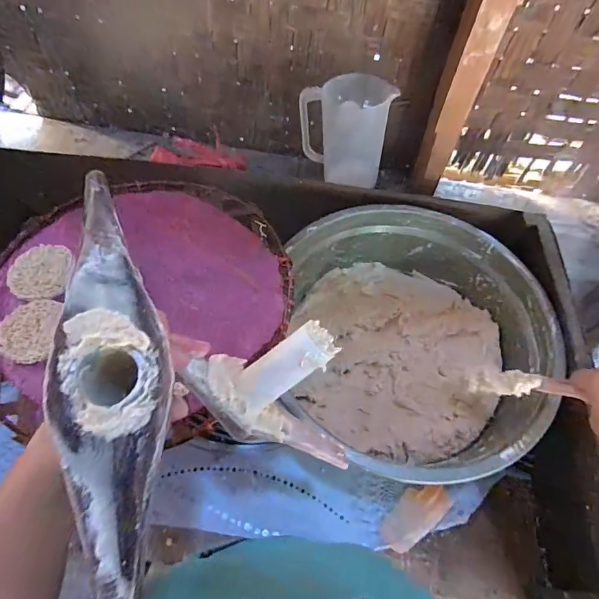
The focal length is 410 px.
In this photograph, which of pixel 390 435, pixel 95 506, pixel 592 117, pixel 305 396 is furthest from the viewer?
pixel 592 117

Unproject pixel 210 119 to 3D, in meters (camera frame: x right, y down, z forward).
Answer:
(-0.172, -0.348, 0.792)

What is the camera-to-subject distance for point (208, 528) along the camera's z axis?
567 millimetres

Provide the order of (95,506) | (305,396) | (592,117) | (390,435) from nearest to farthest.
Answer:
(95,506)
(390,435)
(305,396)
(592,117)

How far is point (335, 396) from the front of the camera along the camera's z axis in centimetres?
63.7

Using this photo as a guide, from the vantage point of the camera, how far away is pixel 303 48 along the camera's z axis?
65.3 centimetres

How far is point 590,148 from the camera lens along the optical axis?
75.0 cm

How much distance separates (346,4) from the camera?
58.9 centimetres

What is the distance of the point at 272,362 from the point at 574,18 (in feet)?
2.17

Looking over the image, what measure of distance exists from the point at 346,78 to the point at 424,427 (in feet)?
1.83

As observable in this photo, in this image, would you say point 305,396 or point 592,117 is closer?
point 305,396

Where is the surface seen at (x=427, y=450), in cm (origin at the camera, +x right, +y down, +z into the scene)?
(17.4, 20.5, 55.7)

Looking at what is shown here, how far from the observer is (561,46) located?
24.09 inches

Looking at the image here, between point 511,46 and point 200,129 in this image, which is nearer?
point 511,46

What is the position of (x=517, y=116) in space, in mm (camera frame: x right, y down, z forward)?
(381, -320, 717)

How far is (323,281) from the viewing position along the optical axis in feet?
2.44

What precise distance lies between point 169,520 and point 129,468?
1.377 feet

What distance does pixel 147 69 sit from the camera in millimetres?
742

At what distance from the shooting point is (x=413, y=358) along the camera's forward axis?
66.3 centimetres

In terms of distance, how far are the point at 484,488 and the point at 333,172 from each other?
57.2cm

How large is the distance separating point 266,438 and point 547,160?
0.78 meters

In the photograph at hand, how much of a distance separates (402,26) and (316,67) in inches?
5.73

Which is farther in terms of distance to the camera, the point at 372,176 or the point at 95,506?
the point at 372,176
